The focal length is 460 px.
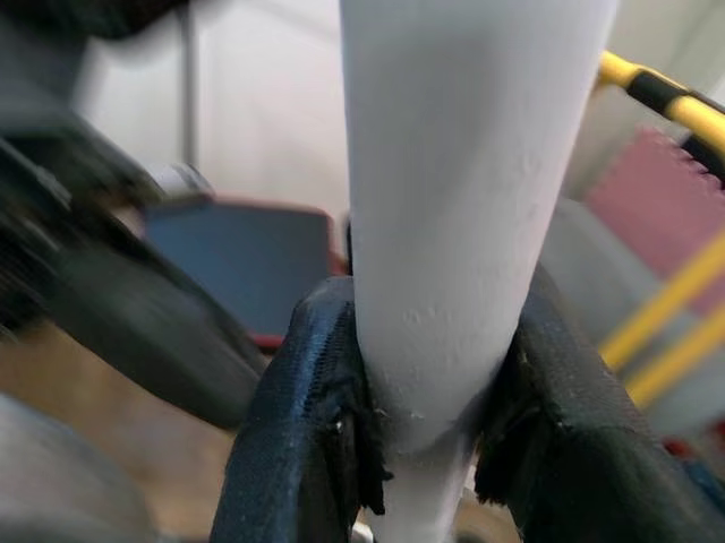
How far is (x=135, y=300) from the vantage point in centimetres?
11.2

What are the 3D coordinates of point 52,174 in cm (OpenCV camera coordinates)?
(-7.2, -2.1, 10.5)

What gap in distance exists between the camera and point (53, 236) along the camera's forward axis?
107 millimetres

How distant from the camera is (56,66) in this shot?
11.7 centimetres

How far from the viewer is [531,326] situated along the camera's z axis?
0.221ft

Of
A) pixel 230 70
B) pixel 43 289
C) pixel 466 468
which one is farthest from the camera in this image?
pixel 230 70

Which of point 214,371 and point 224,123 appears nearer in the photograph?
point 214,371

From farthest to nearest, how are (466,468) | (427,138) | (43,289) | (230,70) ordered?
(230,70) > (43,289) > (466,468) > (427,138)

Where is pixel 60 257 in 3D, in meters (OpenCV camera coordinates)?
(-0.071, -0.002, 0.107)

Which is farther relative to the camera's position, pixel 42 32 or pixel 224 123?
pixel 224 123

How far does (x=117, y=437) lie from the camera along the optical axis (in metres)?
0.877

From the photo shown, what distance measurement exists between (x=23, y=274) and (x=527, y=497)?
4.50 inches

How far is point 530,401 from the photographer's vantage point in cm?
6.0

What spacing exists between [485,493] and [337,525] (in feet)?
0.077

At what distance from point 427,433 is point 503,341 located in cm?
2.0

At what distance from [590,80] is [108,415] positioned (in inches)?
41.38

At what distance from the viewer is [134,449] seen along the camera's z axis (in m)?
0.863

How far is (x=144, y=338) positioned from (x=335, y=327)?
62 mm

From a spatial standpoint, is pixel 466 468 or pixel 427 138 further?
pixel 466 468

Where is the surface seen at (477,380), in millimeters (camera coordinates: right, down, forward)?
(16, 16, 65)

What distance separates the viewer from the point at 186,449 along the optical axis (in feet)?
2.896

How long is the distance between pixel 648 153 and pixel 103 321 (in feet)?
3.589

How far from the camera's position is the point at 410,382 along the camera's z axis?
0.064 meters
